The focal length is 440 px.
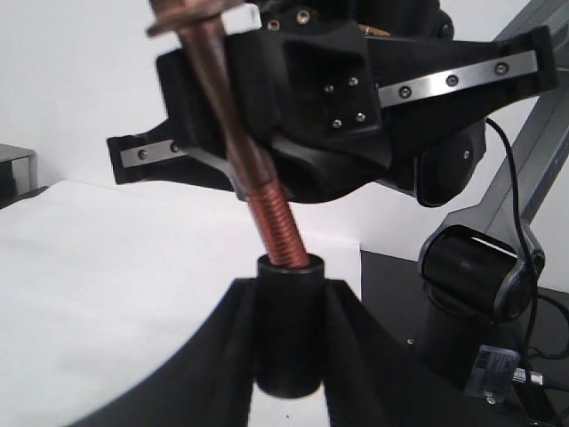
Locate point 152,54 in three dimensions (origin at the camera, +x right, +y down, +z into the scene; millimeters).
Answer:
(-211, -223, 704)

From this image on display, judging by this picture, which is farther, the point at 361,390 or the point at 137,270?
the point at 137,270

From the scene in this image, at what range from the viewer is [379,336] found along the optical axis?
8.6 cm

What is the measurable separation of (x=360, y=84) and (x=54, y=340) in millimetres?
447

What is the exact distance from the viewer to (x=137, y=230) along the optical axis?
68.8cm

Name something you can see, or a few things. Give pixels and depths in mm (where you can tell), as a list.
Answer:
- upright black sleeve (286, 356): 104 mm
- copper bolt (244, 160)

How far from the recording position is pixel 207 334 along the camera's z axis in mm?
86

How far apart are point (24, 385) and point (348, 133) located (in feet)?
1.343

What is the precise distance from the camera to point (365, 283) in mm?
668

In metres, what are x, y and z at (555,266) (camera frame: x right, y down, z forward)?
(0.471, 0.125, 0.773)

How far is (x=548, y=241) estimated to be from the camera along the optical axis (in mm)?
761

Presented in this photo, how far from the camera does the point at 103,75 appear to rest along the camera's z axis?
73.3cm

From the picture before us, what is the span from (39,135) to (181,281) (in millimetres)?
437

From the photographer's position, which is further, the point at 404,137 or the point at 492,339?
the point at 492,339

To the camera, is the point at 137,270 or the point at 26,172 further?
the point at 26,172

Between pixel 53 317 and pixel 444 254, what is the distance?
16.62 inches

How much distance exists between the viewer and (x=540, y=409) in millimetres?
477

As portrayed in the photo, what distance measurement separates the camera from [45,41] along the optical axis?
735mm
